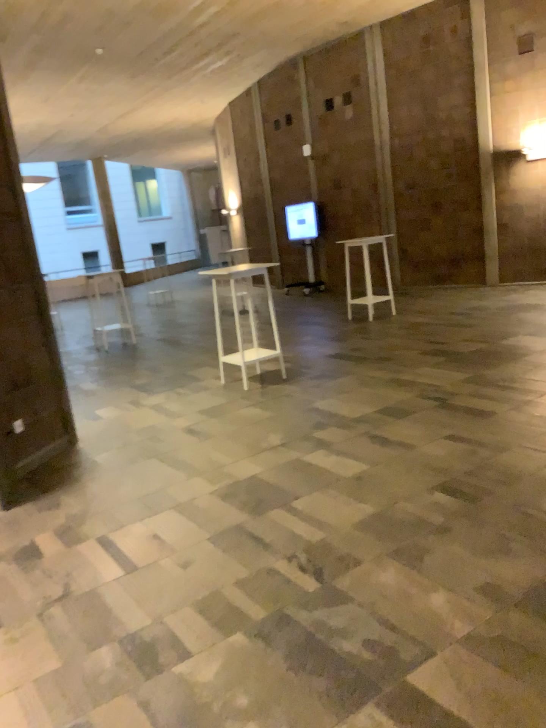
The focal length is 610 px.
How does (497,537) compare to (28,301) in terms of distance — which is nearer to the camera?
(497,537)

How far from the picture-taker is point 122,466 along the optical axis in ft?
14.2

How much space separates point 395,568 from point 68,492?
2.31 meters

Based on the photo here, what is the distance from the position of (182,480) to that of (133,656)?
5.52 feet

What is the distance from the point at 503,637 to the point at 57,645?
1.71 metres

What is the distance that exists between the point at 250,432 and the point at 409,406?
126 centimetres

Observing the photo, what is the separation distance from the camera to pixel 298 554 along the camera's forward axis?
2854mm

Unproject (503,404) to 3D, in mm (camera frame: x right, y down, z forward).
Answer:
(1707, 352, 4473)

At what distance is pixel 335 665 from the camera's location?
2.11 metres

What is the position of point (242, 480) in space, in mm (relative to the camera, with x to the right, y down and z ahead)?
(-188, 782, 3812)

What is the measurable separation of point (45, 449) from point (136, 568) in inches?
75.0

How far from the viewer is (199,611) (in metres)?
2.52

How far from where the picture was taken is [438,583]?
2494 mm

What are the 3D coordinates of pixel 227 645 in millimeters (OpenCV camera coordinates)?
(-167, 1091, 2287)

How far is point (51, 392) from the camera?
15.6 feet

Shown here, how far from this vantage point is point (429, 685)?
1.98 m

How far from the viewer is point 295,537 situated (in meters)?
3.01

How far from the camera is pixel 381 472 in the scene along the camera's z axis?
364cm

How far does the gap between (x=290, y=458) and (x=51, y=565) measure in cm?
164
